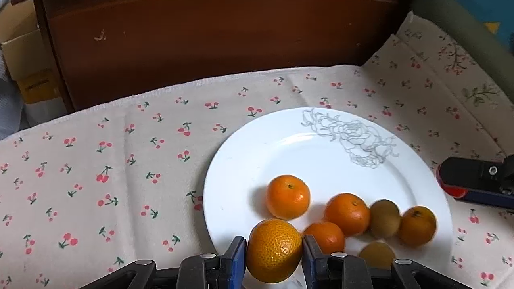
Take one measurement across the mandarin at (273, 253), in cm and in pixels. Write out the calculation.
True span ≈ 3.2 cm
Opposite edges: (269, 283), (279, 219)
Span in the image = √((279 − 269)² + (283 − 219)²) = 65 px
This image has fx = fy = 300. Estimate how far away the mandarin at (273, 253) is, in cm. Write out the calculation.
Distance = focal length × true span / span in the image = 300 × 3.2 / 65 = 14.8 cm
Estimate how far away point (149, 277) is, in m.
0.085
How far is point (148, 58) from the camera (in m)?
0.293
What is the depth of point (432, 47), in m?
0.298
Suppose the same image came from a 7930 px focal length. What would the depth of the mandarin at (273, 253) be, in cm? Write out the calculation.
Distance = focal length × true span / span in the image = 7930 × 3.2 / 65 = 390.4 cm
